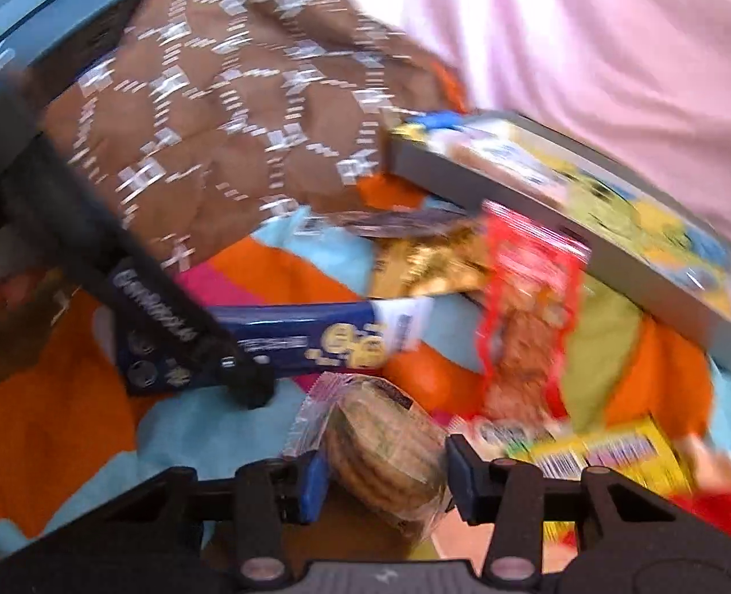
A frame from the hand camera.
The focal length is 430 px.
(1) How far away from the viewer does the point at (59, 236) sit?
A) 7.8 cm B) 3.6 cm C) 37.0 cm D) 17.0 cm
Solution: A) 7.8 cm
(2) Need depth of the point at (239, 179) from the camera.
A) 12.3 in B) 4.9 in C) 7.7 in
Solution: A) 12.3 in
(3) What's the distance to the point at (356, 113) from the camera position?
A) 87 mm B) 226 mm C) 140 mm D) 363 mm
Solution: D) 363 mm
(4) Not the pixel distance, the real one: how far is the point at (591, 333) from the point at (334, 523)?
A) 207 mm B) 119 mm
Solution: A) 207 mm
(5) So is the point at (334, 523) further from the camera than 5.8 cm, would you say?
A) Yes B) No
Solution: A) Yes
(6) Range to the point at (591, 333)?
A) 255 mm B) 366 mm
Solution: A) 255 mm
